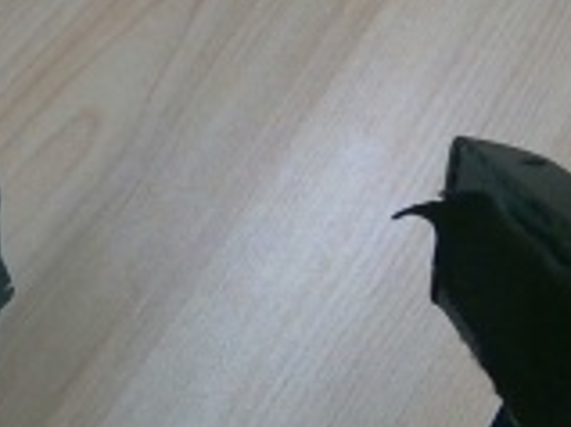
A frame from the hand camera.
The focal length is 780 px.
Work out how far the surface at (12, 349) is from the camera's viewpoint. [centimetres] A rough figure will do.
17 centimetres
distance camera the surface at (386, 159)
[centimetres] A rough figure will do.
21 centimetres
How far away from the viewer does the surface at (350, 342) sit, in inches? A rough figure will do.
8 inches
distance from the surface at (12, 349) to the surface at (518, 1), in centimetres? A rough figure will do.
17 centimetres
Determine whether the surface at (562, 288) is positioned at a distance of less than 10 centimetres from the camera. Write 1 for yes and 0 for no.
1
